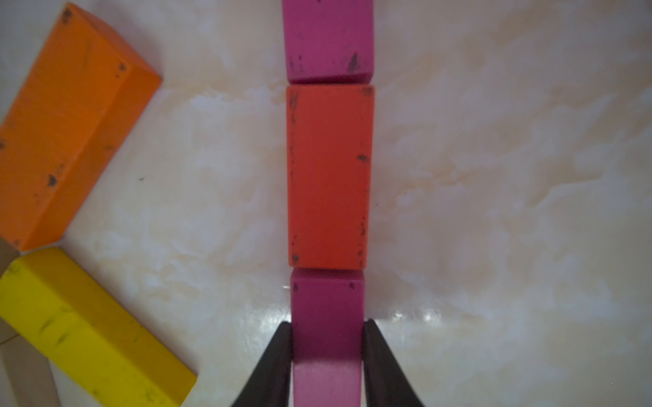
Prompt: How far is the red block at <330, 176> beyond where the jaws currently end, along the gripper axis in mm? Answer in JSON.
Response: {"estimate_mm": 11}

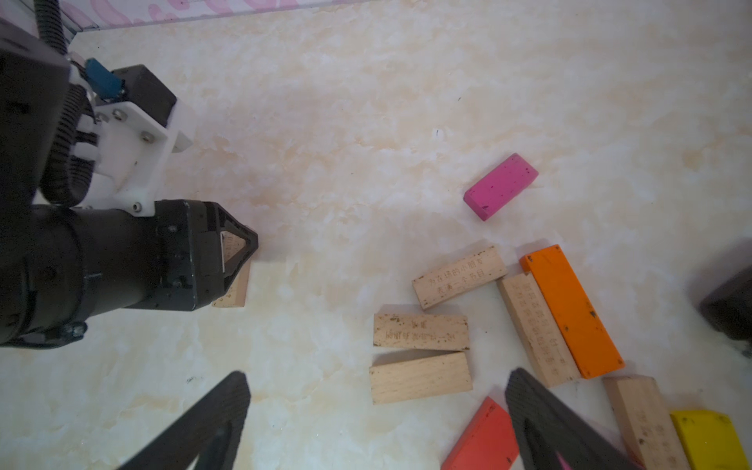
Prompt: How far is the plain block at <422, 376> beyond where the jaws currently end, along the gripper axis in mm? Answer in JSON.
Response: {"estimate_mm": 73}

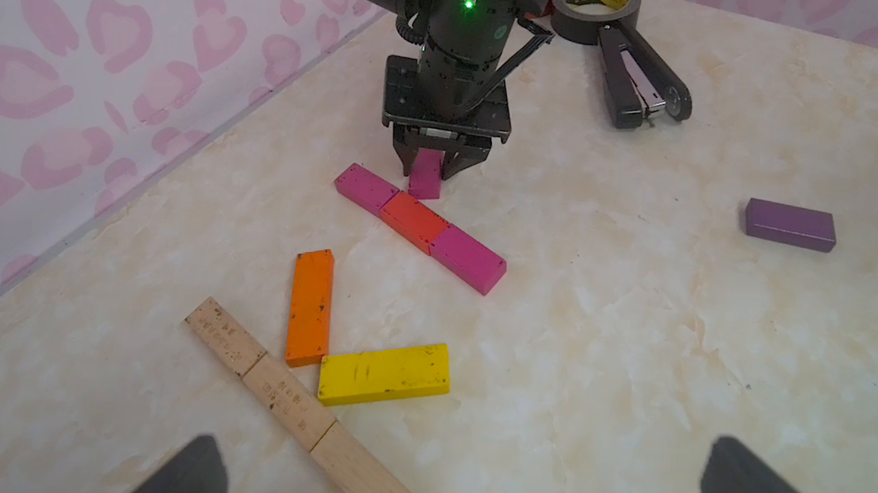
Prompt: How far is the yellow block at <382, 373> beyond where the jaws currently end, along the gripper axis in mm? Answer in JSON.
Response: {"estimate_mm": 188}

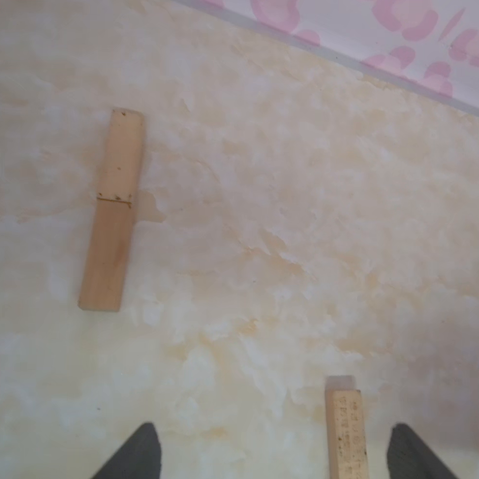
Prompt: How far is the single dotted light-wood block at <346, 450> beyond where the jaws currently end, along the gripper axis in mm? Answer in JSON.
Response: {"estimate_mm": 93}

